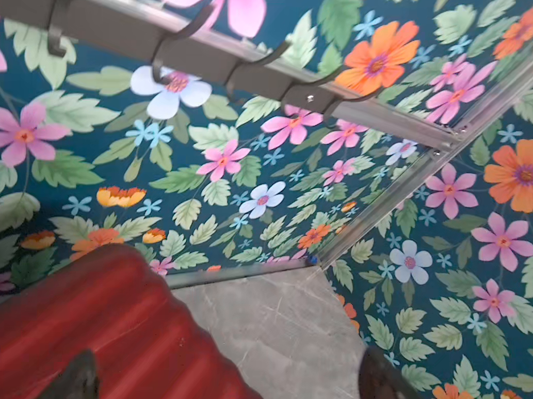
Aligning the TCP with the dark hook rail @ 100,19 requires a shift to the left.
Aligning the TCP with the shell @ 132,368 requires a shift to the left.
The dark hook rail @ 100,19 lies at roughly 0.254 m from the camera.
The camera's distance to the shell @ 132,368 comes out to 0.231 m.
